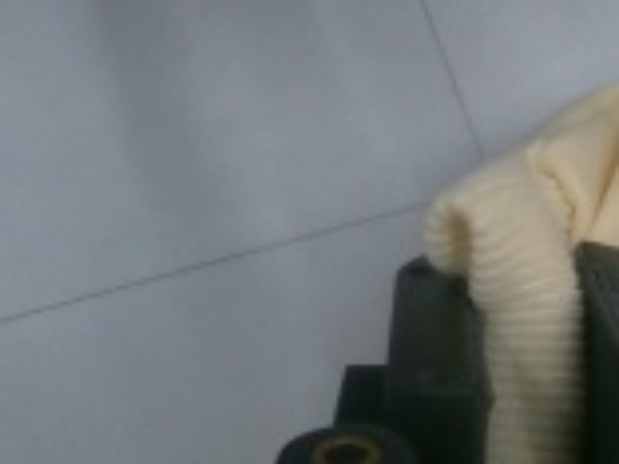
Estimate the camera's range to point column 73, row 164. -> 15.0 centimetres
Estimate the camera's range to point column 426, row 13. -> 15.3 centimetres
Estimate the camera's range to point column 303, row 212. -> 13.9 centimetres
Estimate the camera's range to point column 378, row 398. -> 8.0 centimetres
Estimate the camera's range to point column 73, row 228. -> 14.5 centimetres
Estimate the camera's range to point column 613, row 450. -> 7.3 centimetres
